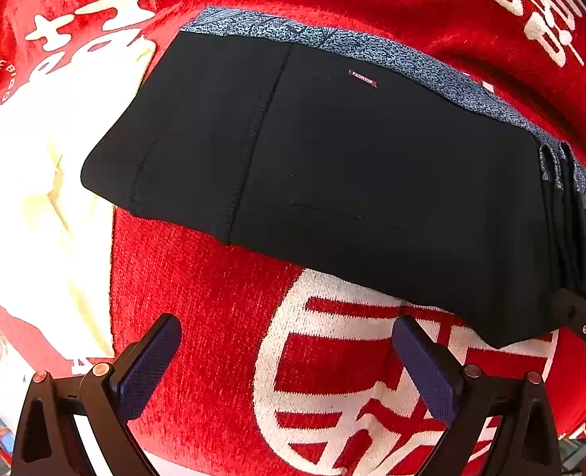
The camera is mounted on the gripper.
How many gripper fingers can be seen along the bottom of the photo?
Two

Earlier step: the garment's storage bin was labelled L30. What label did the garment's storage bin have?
The storage bin was labelled L30.

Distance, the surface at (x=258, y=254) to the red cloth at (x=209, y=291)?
42 mm

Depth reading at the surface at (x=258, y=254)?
166 mm

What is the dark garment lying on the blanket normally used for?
Wearing on the legs

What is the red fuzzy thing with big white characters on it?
A blanket or towel

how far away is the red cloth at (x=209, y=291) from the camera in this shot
163 mm

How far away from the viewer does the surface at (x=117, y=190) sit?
148 mm

